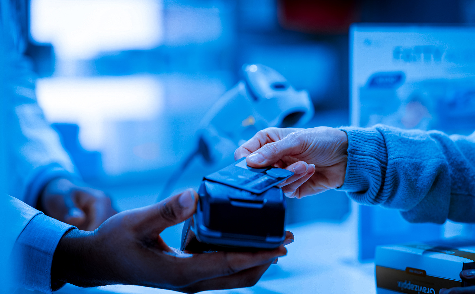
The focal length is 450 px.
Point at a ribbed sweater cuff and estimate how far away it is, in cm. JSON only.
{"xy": [364, 164], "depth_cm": 47.4}
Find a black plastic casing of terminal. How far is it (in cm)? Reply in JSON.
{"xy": [235, 220], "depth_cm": 34.3}
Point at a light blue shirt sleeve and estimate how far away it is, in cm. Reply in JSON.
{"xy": [37, 254], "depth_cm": 39.6}
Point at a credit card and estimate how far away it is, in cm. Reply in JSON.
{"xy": [250, 177], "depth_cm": 38.7}
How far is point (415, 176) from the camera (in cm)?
48.7
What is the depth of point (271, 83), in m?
0.582
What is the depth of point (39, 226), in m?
0.406
